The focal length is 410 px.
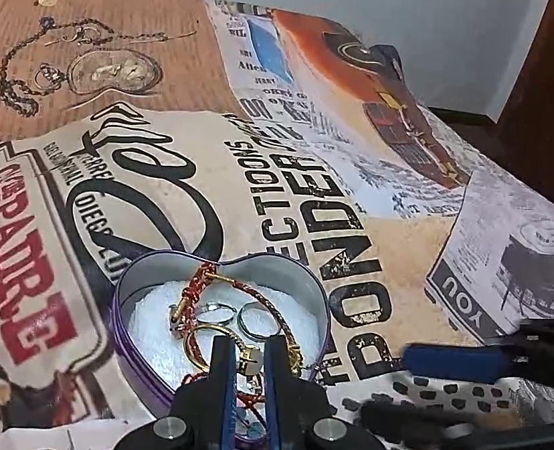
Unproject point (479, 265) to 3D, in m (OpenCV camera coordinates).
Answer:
(0.161, 0.030, 0.297)

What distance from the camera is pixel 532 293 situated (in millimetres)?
300

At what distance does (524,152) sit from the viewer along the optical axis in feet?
6.097

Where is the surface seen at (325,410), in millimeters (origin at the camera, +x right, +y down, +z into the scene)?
(11, 42, 86)

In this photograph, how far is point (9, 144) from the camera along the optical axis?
0.355 metres

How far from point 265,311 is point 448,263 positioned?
6.33 inches

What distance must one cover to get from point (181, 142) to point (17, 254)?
155mm

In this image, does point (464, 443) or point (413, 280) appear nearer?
point (464, 443)

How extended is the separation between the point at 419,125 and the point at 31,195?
1.787 ft

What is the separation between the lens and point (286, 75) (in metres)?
0.594

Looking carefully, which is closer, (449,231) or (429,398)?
(429,398)

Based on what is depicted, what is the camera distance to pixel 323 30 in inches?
28.03

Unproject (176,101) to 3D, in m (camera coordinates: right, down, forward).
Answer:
(-0.116, -0.145, 0.455)

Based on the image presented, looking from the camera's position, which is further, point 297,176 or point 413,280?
point 297,176

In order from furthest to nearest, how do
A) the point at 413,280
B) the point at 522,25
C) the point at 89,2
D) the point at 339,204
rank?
the point at 522,25 > the point at 89,2 > the point at 339,204 > the point at 413,280

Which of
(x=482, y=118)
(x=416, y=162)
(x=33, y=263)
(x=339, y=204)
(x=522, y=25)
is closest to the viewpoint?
(x=33, y=263)

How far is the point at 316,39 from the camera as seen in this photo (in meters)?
0.684

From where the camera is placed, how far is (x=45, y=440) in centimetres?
14.2

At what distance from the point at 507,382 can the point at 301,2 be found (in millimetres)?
1463

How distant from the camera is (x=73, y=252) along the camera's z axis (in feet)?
0.668

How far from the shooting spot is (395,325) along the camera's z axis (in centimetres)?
23.8

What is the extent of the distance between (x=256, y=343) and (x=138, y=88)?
0.401 metres
